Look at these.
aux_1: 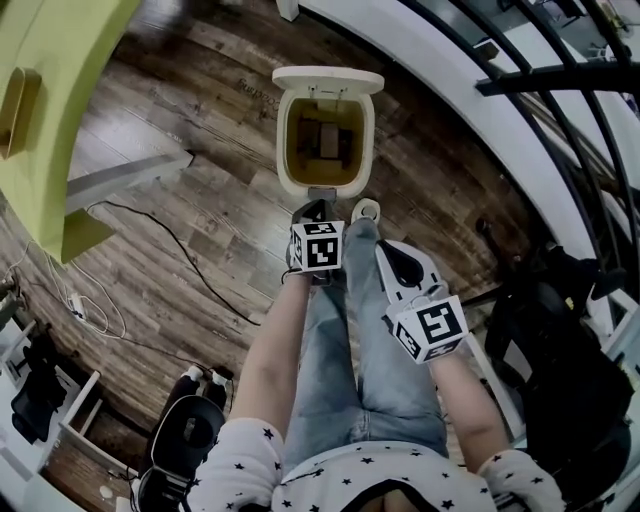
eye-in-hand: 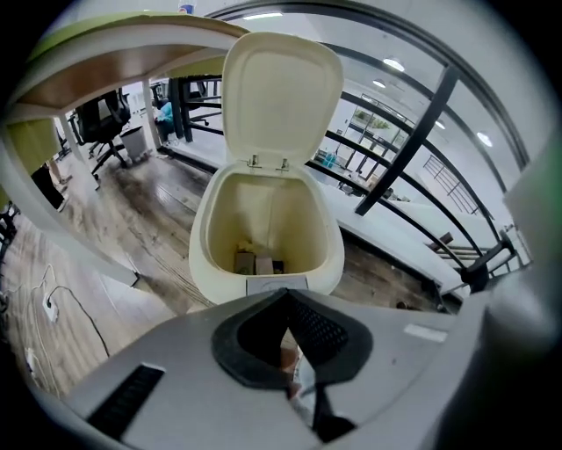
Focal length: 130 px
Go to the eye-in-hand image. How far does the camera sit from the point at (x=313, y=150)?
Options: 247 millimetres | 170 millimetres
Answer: 247 millimetres
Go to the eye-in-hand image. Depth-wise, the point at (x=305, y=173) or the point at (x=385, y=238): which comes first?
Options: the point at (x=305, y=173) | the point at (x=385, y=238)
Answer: the point at (x=305, y=173)
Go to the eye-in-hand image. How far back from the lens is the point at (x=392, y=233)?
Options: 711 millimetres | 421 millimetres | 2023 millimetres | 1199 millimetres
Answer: 711 millimetres
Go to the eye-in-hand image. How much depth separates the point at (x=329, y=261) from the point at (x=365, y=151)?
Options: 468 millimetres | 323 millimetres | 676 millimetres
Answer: 323 millimetres
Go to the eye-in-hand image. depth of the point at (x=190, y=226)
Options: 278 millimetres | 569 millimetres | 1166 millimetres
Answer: 569 millimetres
